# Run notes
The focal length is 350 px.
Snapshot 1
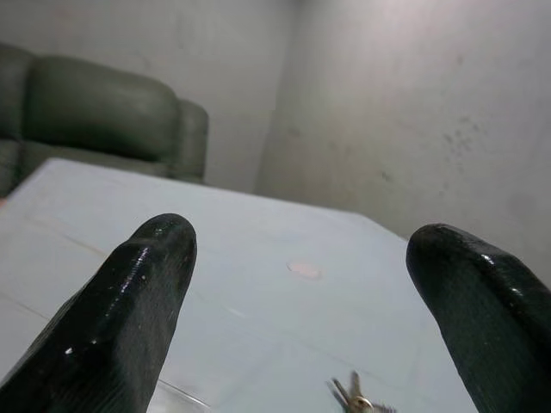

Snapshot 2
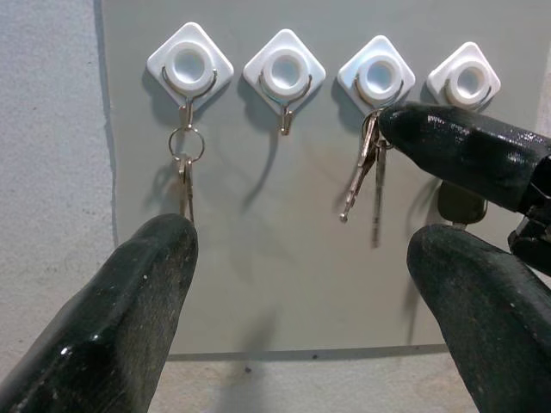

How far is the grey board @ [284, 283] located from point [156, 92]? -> 6.1 in
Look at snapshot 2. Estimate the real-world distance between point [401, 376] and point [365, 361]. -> 1.4 in
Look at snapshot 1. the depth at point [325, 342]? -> 13.1 in
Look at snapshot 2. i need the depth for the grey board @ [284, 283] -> 9.8 in
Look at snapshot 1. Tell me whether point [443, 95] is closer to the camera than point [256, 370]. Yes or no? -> No
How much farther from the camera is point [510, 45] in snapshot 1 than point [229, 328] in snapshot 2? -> 21.6 in
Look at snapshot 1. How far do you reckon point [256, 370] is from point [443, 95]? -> 33.9 in
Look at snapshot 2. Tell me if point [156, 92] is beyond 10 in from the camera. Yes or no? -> No
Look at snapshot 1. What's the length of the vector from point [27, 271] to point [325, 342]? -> 11.2 in
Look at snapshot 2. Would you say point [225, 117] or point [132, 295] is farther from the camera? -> Point [225, 117]
